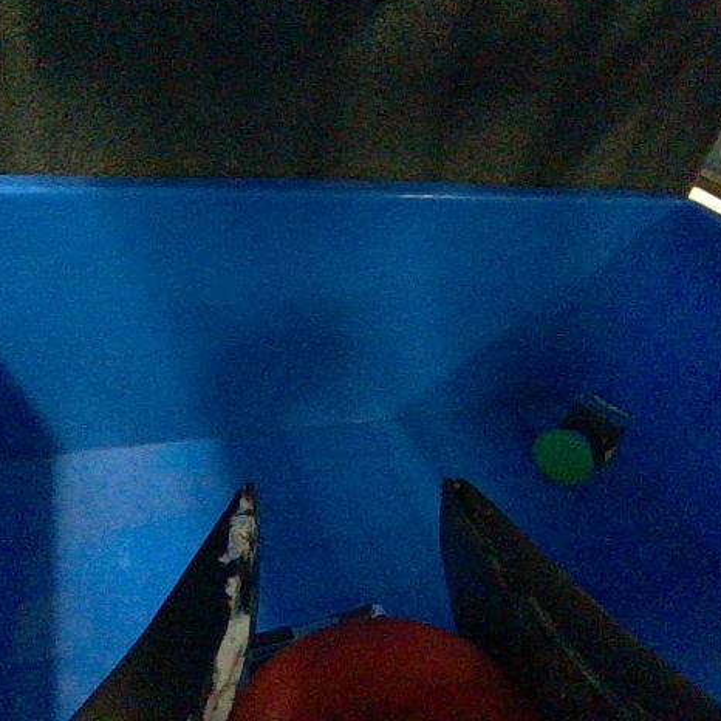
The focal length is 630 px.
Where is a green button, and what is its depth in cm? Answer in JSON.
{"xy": [563, 454], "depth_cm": 40.2}
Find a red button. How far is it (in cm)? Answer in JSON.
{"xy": [370, 676], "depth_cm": 6.9}
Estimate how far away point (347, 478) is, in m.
0.39
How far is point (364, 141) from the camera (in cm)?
32.6
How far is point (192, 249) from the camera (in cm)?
31.3
